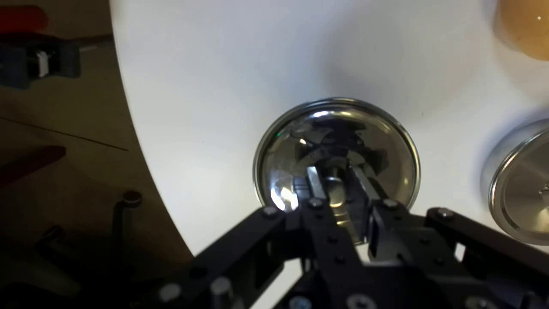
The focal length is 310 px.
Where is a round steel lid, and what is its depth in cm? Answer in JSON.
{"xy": [334, 129], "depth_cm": 18.1}
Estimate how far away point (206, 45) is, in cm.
22.8
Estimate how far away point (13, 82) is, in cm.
17.1
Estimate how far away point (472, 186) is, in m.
0.257
